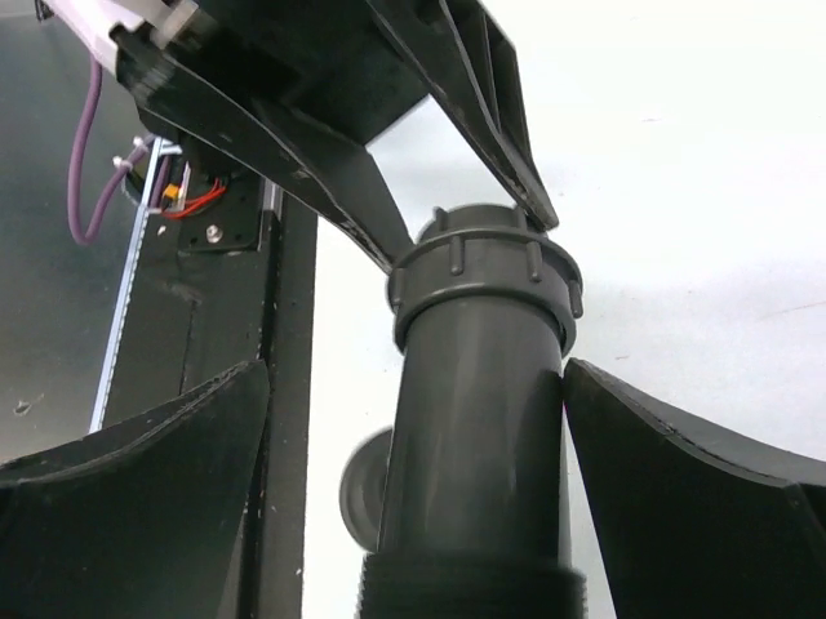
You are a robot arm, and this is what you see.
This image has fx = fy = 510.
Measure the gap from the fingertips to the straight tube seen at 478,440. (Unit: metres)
0.033 metres
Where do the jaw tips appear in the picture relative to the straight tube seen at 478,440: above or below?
above
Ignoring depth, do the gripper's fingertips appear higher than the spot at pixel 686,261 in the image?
no
